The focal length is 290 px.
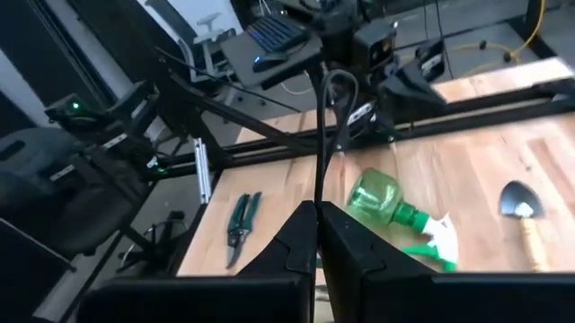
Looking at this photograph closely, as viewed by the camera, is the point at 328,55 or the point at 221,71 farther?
the point at 221,71

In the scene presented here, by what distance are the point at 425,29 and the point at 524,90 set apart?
2.902 meters

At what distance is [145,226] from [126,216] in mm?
928

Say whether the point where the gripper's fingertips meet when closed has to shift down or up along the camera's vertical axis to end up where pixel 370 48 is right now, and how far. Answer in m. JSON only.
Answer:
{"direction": "up", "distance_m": 0.163}

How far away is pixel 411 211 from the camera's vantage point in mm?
431

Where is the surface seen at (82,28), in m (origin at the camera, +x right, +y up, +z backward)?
(-1.830, 1.155, -2.487)

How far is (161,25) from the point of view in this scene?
2.777 meters

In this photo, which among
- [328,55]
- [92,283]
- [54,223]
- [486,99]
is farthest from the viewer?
[92,283]

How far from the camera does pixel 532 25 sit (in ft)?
6.993

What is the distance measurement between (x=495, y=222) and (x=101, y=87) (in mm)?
3069

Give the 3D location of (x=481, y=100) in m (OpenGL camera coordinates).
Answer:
(0.383, 0.122, -0.584)

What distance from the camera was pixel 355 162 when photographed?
0.606 m

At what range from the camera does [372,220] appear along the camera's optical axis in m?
0.457

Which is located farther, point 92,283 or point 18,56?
point 18,56

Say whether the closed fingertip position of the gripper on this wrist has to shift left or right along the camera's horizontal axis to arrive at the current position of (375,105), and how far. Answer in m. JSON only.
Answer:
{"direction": "right", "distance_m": 0.106}

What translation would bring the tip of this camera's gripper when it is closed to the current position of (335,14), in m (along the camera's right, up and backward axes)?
(0.050, 0.225, -0.297)

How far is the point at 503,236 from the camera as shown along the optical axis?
1.302 ft

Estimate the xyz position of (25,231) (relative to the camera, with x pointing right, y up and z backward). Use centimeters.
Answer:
(-157.5, -41.3, -168.9)

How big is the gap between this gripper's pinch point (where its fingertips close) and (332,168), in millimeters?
516

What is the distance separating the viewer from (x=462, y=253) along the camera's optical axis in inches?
15.77

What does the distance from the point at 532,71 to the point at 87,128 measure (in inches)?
40.38

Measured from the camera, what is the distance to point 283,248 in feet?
0.223

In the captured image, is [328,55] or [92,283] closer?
[328,55]

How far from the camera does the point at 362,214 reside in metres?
0.463

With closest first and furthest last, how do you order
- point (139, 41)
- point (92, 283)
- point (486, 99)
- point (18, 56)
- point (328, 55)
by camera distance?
1. point (328, 55)
2. point (139, 41)
3. point (486, 99)
4. point (92, 283)
5. point (18, 56)

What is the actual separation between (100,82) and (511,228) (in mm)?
3095

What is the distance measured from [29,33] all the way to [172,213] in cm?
175.4
